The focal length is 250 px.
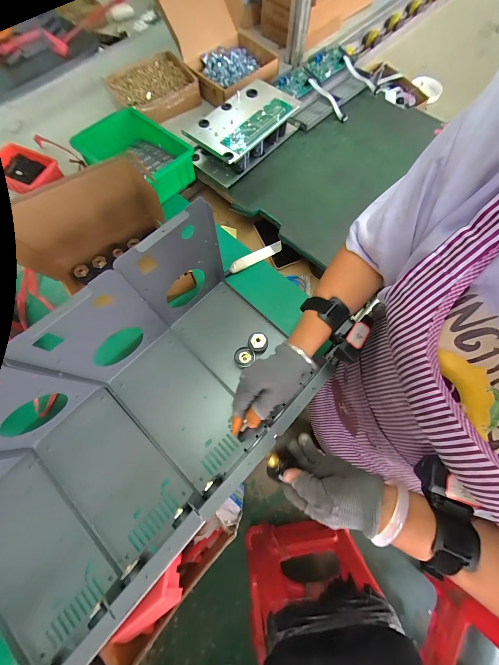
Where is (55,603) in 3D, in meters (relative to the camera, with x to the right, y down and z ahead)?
(-0.285, 0.398, 0.366)

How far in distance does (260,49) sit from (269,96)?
0.563 ft

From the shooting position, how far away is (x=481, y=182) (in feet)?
0.56

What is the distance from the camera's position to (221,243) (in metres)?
0.56

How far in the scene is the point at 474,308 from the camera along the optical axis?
0.633ft

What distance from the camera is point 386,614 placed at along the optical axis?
562 mm

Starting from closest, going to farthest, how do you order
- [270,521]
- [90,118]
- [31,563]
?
[31,563]
[90,118]
[270,521]

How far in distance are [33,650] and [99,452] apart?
0.824 feet

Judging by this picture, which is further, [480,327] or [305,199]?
[305,199]

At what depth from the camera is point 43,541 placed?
1.268 feet

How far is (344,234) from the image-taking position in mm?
629

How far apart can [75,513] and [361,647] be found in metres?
0.65

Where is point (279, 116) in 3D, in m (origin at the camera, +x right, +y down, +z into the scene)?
(0.072, -0.515, 0.596)

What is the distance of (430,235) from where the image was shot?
21.5 cm

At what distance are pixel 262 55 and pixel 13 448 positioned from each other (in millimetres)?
1051

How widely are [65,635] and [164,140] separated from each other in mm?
909

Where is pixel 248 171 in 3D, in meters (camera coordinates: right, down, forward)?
(-0.002, -0.396, 0.612)

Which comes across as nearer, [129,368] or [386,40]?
[129,368]

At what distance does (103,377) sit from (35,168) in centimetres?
56.4

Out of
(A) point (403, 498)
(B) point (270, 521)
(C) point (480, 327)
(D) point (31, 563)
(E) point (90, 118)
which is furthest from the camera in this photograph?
(B) point (270, 521)

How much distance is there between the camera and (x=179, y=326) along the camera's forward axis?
1.627 ft

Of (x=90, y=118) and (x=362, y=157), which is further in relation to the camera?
(x=90, y=118)

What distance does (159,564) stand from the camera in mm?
335
